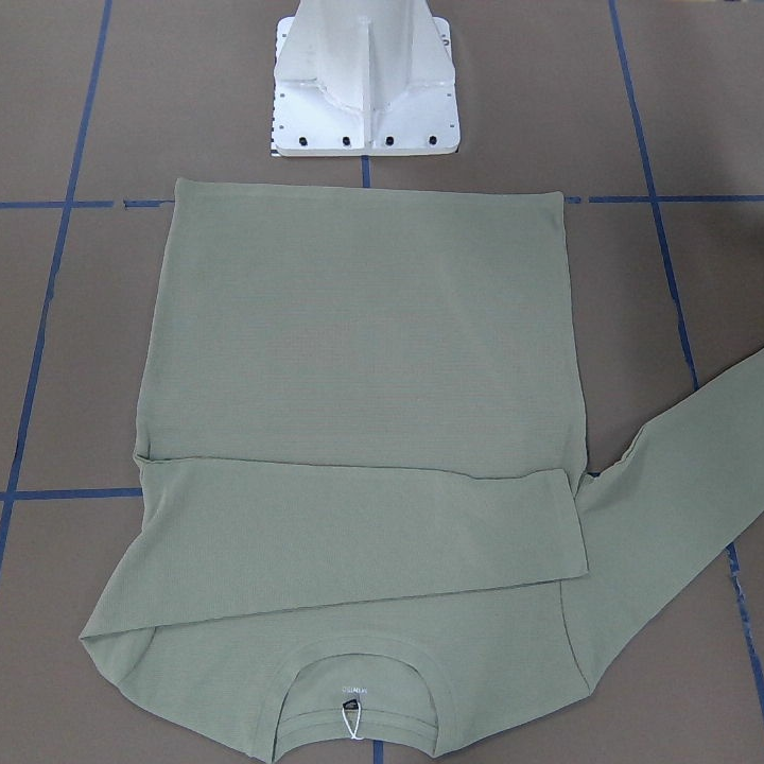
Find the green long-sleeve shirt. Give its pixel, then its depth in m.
(376, 526), 0.808 m
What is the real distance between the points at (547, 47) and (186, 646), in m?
0.981
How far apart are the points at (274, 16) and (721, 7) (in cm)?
72.0
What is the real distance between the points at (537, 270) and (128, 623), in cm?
63.7
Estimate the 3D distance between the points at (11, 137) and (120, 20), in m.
0.260
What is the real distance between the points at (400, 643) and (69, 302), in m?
0.582
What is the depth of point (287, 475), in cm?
82.7
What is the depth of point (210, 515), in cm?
80.7
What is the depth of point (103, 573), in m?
0.777
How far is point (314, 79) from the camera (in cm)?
104.9
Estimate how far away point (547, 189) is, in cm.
101.6
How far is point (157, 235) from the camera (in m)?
0.963
